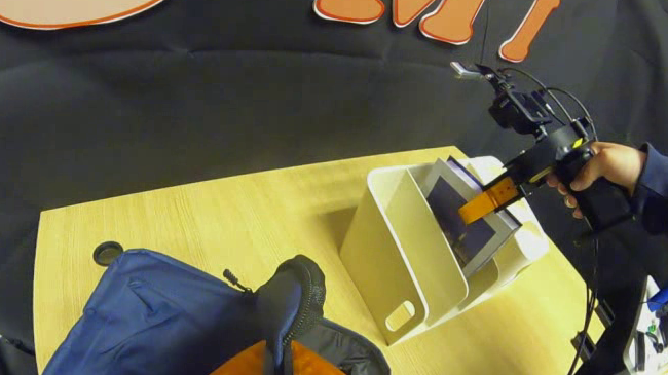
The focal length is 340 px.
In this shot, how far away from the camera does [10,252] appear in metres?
0.402

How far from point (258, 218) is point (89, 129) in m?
0.362

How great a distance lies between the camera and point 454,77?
71.2cm

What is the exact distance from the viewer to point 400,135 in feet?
2.728

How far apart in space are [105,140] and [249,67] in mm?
276

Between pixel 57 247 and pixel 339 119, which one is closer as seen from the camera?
pixel 57 247

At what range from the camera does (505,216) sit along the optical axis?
1.370 feet

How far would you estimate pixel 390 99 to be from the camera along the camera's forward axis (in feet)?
2.264

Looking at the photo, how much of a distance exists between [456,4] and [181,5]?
0.476 m

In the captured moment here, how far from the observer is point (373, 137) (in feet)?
2.596

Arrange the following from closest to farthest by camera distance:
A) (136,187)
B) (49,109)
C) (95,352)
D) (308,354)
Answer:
(308,354) < (95,352) < (49,109) < (136,187)

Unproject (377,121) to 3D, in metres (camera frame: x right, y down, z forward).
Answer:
(0.104, -0.171, 0.742)

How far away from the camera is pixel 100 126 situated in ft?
1.380

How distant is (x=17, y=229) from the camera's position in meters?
0.413

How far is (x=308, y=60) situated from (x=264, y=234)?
0.362 metres

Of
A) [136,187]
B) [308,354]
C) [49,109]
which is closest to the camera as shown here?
[308,354]

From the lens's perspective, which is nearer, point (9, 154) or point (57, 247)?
point (9, 154)

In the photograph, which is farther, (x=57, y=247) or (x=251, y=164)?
(x=251, y=164)

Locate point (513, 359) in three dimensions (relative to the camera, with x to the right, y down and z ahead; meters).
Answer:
(0.374, 0.355, 0.490)

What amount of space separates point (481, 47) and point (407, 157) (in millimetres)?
401

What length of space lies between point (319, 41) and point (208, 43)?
176mm

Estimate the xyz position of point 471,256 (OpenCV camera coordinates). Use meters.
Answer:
(0.217, 0.113, 0.469)

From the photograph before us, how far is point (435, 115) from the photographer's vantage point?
0.821 m
